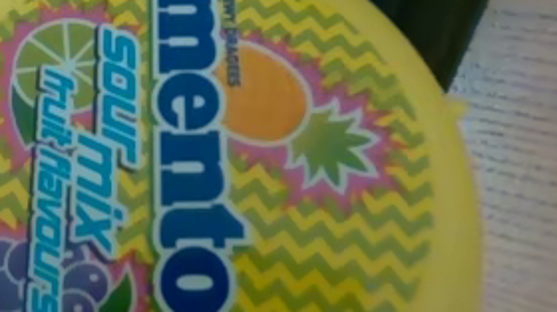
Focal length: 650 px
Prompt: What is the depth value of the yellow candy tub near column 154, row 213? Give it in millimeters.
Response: About 63mm

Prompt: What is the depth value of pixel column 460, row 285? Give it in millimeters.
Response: About 68mm

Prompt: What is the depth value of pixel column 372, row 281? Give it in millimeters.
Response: About 65mm

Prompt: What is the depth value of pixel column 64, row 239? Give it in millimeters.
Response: About 60mm

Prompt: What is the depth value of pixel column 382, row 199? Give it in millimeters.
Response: About 69mm

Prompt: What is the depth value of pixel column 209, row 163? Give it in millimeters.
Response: About 66mm

